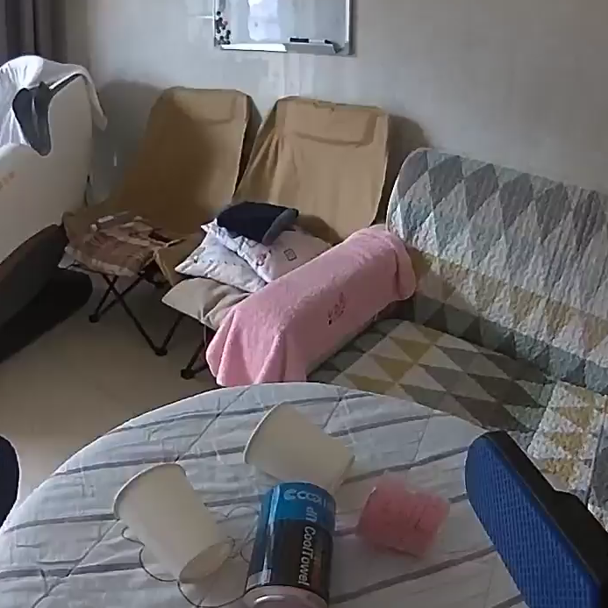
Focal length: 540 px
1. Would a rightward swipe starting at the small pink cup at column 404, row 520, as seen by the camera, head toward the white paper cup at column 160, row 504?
no
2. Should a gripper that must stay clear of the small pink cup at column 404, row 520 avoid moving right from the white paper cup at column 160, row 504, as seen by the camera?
yes
